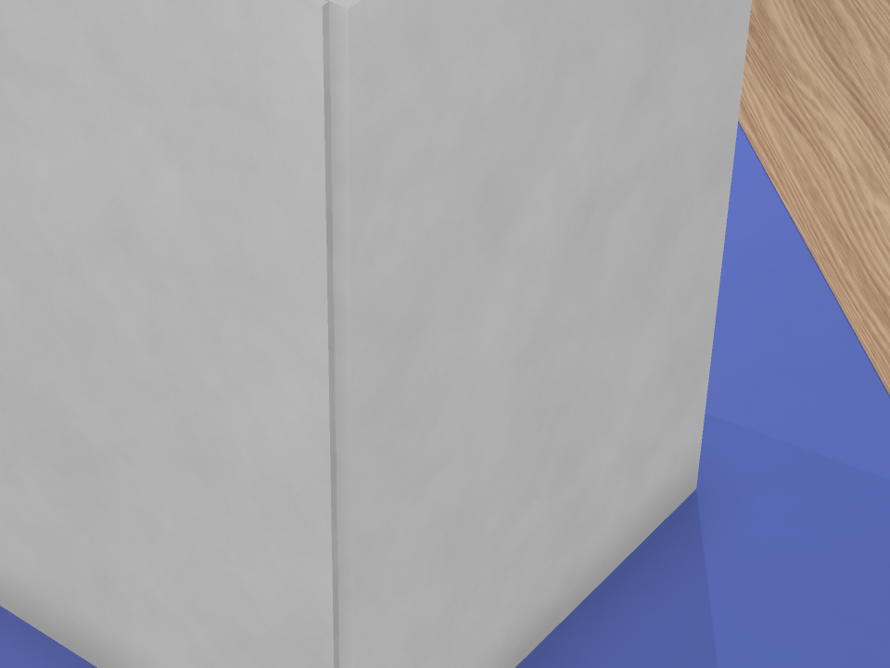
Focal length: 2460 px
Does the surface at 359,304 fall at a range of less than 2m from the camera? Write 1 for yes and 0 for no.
1

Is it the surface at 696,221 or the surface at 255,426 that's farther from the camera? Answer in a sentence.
The surface at 696,221 lies farther out.

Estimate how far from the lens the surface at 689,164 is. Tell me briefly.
Somewhere near 1.130m.

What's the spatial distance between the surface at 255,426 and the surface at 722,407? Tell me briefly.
About 0.417m.

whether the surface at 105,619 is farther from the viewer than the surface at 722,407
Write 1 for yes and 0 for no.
0

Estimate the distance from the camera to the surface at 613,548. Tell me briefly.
Estimated at 1.246m.

